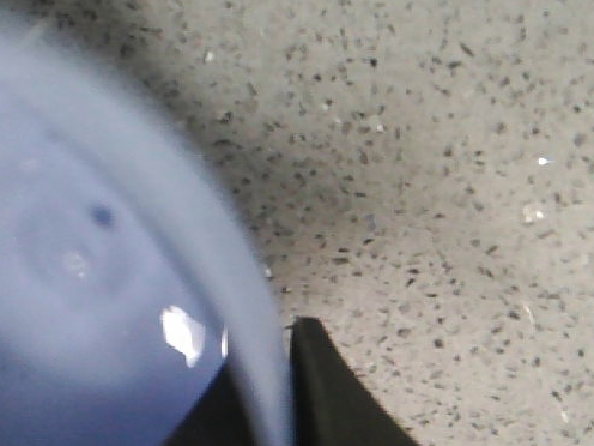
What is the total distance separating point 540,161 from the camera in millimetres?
133

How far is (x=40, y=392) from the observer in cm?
15.2

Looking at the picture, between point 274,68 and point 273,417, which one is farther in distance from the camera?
point 274,68

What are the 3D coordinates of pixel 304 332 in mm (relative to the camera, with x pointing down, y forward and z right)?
(20, 108, 1)

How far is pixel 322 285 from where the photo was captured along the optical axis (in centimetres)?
14.9

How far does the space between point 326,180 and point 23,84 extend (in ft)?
0.256

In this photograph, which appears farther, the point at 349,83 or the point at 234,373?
the point at 349,83

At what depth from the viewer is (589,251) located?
0.135 m

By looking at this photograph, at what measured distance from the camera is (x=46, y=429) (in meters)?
0.152

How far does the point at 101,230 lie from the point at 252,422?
8.0cm

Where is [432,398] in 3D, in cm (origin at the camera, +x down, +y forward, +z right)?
(4.4, 15.0, 3.4)

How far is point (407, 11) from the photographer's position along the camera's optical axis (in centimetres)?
13.2

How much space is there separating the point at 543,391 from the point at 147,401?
0.319ft

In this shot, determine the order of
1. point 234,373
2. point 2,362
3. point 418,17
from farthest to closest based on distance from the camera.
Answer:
point 2,362 → point 418,17 → point 234,373

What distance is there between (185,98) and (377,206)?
0.179ft

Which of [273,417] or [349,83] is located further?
[349,83]

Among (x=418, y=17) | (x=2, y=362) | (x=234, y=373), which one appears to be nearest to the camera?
(x=234, y=373)

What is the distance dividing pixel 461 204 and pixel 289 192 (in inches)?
1.62

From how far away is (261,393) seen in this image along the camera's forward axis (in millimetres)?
86

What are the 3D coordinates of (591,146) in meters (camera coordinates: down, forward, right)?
(-0.017, 0.130, 0.064)

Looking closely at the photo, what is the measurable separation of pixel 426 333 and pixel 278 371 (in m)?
0.038

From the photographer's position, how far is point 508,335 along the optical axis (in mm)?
143

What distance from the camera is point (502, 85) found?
13.1 cm
